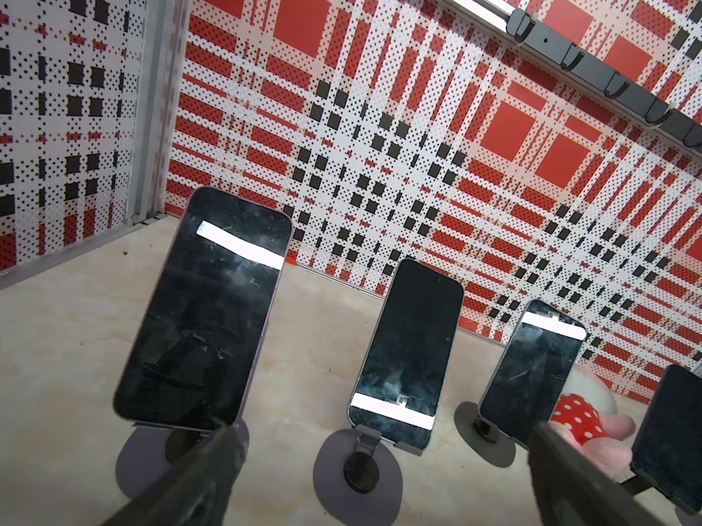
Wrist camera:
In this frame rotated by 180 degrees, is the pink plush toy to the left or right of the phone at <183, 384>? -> Left.
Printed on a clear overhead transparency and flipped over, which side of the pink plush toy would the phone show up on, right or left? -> Right.
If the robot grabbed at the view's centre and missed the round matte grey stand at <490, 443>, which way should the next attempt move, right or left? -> Right.
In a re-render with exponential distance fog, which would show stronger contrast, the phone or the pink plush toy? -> The phone.
